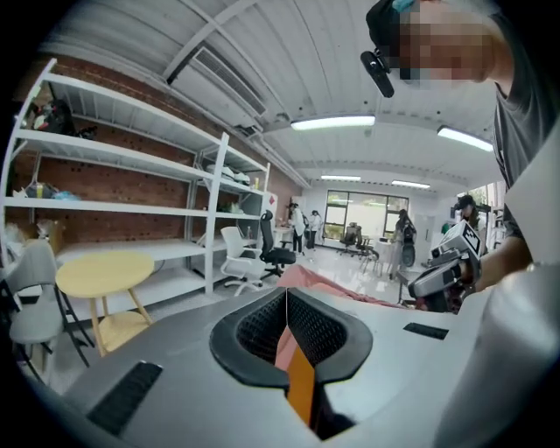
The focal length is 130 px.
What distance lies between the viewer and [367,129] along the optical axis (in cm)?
188.5

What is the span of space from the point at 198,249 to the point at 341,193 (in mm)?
5454

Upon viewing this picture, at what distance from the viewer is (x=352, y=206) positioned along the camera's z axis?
5.096 meters

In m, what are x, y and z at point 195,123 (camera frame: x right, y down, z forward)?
(-1.304, -1.491, 1.485)

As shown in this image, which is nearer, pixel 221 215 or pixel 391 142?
pixel 221 215

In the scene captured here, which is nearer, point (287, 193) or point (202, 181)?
point (202, 181)

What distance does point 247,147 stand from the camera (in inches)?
100.78

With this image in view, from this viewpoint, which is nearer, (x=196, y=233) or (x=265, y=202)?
(x=196, y=233)

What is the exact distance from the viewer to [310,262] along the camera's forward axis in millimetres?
3352

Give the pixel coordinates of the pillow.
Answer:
(284, 349)

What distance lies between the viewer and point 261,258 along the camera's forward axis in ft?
6.631

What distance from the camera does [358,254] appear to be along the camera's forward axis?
4.511 metres

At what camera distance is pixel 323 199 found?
5.511m

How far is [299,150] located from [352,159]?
1.459 metres

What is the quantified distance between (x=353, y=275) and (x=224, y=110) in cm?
393.5

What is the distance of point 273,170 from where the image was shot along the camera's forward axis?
3610mm

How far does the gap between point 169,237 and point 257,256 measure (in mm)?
1373

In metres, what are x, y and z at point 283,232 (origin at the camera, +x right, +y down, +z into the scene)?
(0.006, 0.230, 3.335)
